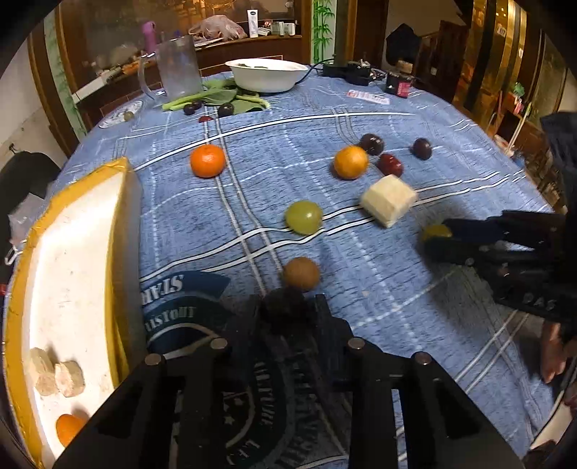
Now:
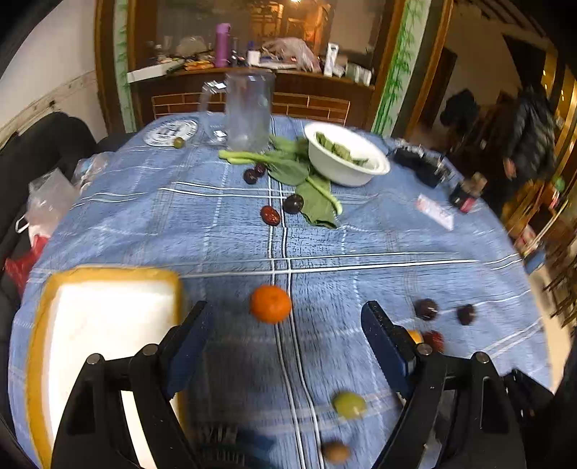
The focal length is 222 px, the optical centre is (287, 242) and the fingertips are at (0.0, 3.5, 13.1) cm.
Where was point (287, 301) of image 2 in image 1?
[223, 157]
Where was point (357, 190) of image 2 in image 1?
[284, 94]
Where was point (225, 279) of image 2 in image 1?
[169, 159]
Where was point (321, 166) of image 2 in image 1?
[246, 82]
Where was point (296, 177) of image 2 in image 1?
[227, 98]
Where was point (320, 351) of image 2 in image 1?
[261, 184]
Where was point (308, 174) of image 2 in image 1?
[236, 93]
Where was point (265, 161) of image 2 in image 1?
[200, 97]
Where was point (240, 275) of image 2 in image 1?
[180, 151]
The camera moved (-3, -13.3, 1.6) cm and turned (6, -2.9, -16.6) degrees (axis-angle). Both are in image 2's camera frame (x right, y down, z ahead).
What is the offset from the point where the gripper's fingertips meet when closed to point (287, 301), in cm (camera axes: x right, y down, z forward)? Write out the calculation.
In image 1: (223, 157)
Lens distortion: too large to triangulate
Estimated depth ≈ 19.0 cm
Right of the camera = (x − centre x) × depth / focal length = (287 − 287) × 19.0 / 222 = 0.0 cm
Down from the camera = (y − centre y) × depth / focal length = (301 − 242) × 19.0 / 222 = 5.0 cm
Offset = (right, down, depth) − fingertips = (0.0, 5.0, 19.0) − (0.0, 3.5, 13.1) = (0.0, 1.5, 5.9) cm
If I closed now, would that point be between the fingertips? no
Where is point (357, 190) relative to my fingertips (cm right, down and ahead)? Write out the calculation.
In image 1: (284, 94)
Lens distortion: too large to triangulate
Estimated depth ≈ 33.9 cm
Right of the camera ≈ 11.2 cm
Down from the camera ≈ -8.4 cm
Offset = (right, down, depth) − fingertips = (11.2, -8.4, 33.9) − (0.0, 3.5, 13.1) = (11.2, -11.9, 20.8) cm
If I closed now, would that point be between the fingertips? no
